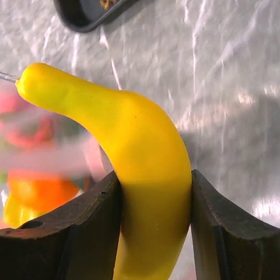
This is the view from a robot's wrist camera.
i need the depth for the spot at (240, 214)
Tell me briefly.
Answer:
83 millimetres or so.
Check which of the yellow banana at (140, 138) and the spot at (205, 146) is farther from the camera. Tell me briefly.
Answer:
The spot at (205, 146) is the more distant one.
Compare the depth of the spot at (14, 32) and the spot at (207, 3). Which is farther? Tell me briefly.
Answer:
The spot at (14, 32) is farther.
